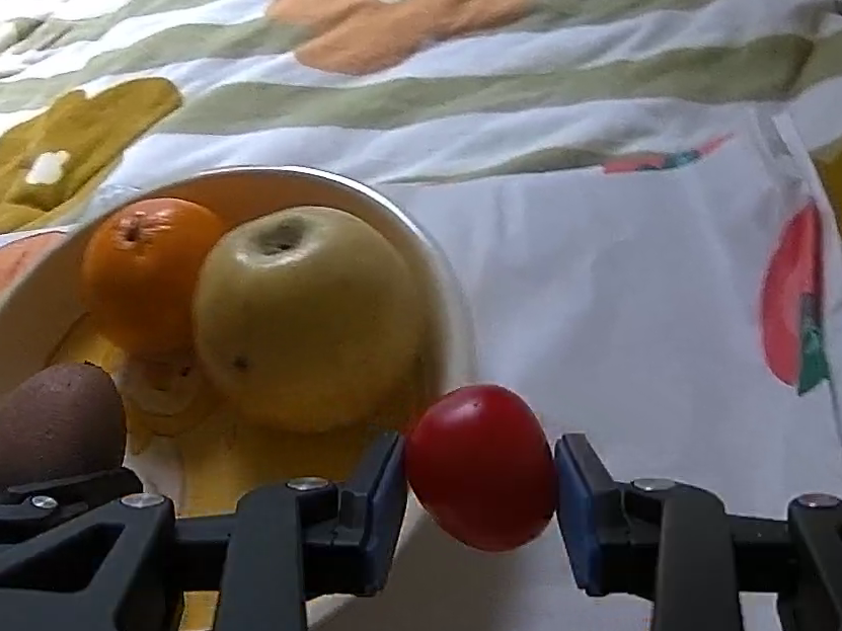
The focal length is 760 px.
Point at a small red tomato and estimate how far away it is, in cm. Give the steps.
Pixel: (482, 466)
Edges: (445, 395), (521, 546)
Size in pixels = √((521 - 445)² + (546 - 395)²) = 169 px
Physical size ≈ 3.1 cm
Distance from the camera = focal length × physical size / size in pixels = 760 × 3.1 / 169 = 13.9 cm
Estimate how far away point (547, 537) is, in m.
0.221
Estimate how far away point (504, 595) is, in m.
0.210
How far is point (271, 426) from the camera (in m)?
0.229
